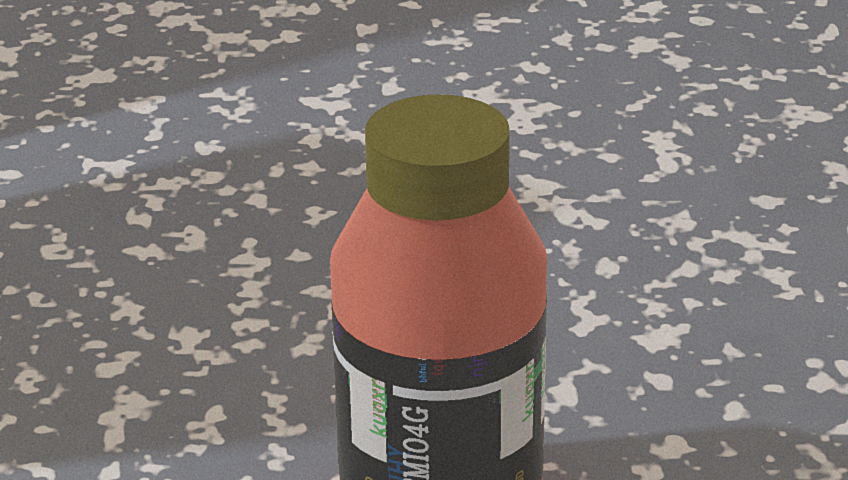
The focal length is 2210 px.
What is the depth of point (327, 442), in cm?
53.8
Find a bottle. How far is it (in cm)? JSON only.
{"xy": [439, 304], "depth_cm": 45.5}
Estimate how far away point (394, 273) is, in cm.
45.7
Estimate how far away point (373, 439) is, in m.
0.479
